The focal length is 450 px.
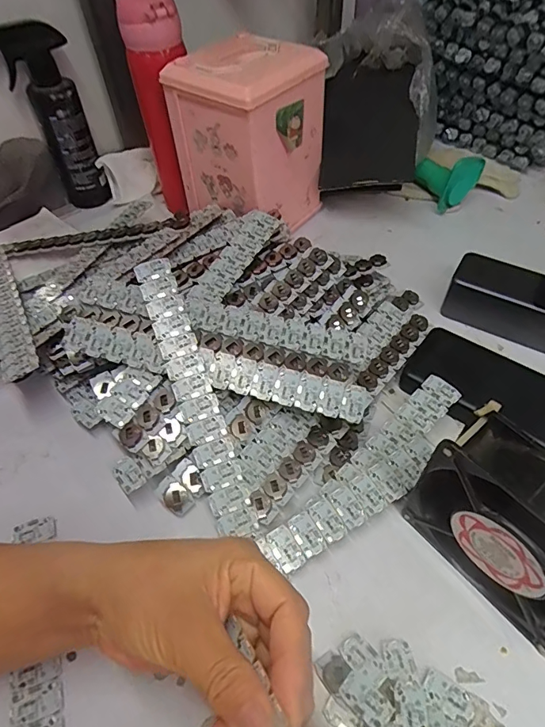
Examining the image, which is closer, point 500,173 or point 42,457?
point 42,457

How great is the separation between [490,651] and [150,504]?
0.25 meters

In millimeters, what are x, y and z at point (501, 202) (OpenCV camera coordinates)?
(297, -209, 582)

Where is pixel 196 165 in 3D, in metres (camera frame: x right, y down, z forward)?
(-0.086, -0.222, 0.503)

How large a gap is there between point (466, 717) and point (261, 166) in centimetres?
47.2

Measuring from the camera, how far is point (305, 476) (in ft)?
1.17

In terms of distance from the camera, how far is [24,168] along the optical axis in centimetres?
55.7

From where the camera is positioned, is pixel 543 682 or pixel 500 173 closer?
pixel 543 682

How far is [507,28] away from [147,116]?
0.45m

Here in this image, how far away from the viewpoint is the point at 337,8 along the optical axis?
675 millimetres

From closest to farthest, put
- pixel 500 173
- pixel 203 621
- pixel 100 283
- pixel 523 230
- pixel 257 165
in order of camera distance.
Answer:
pixel 203 621
pixel 100 283
pixel 257 165
pixel 523 230
pixel 500 173

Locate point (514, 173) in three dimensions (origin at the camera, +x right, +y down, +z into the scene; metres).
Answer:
(0.340, -0.266, 0.631)

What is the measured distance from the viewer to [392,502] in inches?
13.16

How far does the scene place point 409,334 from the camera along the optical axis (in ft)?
1.42

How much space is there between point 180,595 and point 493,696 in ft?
0.69

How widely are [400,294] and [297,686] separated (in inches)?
15.35

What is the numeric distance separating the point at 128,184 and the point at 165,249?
219 millimetres

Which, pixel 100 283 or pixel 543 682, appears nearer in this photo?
pixel 543 682

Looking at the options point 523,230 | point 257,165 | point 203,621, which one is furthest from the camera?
point 523,230

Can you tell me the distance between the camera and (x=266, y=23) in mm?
686

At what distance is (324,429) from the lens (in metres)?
0.38

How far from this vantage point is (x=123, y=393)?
360mm

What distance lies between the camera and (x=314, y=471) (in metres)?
0.36
